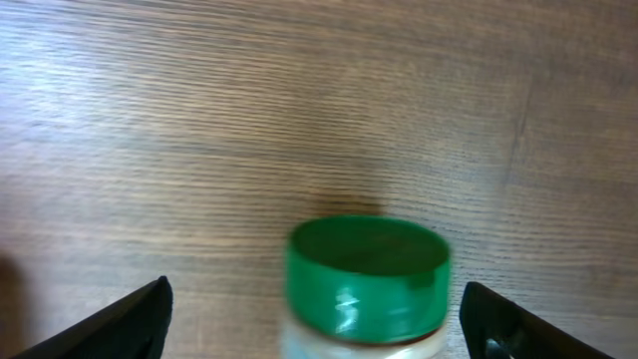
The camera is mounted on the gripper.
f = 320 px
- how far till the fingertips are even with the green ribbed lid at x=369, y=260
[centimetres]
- about 2.7 cm
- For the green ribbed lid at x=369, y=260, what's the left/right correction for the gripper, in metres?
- right: 0.020 m
